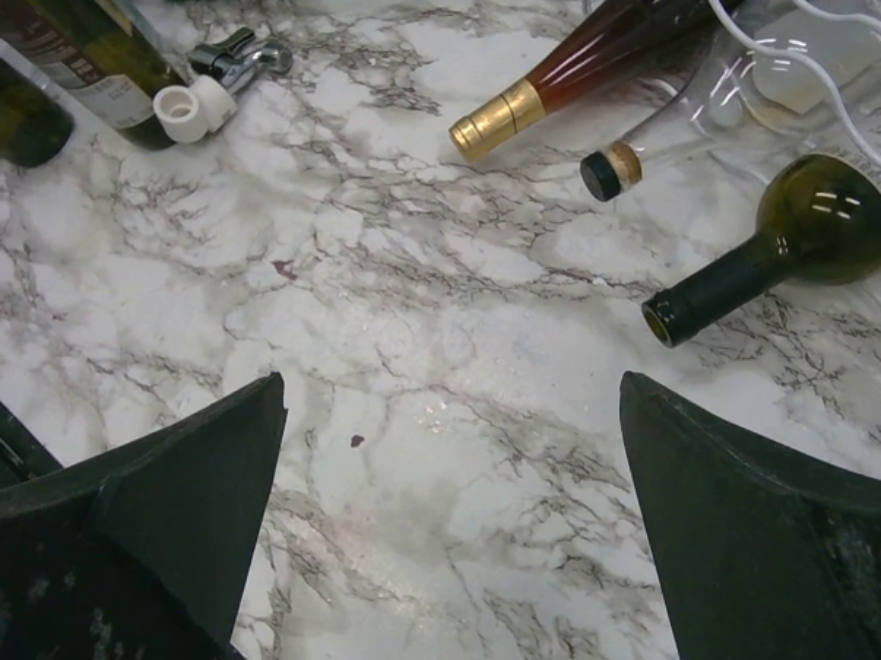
> Which side should I shove the wine bottle at (x=836, y=218) from, left or right, so it slides out of the frame across the more distant side edge?
Right.
> To push the labelled bottle at (x=748, y=98) off the farther of the photo's left and right edges, which side of it do I poke, right or left?
Right.
> Suppose you tipped the photo onto its side so its top edge faced right. Which of the wine bottle at (x=836, y=218) or the labelled bottle at (x=748, y=98) would sit nearer the right edge?
The labelled bottle.
